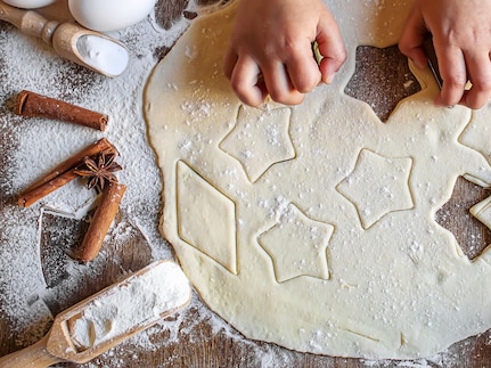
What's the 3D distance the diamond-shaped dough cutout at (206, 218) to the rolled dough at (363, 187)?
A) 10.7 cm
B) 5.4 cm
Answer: A) 10.7 cm
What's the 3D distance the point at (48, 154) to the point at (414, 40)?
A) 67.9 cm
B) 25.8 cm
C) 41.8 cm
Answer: B) 25.8 cm
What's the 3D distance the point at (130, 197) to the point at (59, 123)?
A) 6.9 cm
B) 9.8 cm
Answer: A) 6.9 cm
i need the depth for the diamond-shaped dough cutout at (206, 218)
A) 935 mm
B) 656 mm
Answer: B) 656 mm
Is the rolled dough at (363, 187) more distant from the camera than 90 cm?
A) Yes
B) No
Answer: B) No
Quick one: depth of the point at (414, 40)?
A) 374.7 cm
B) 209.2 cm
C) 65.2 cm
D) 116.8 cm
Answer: C) 65.2 cm
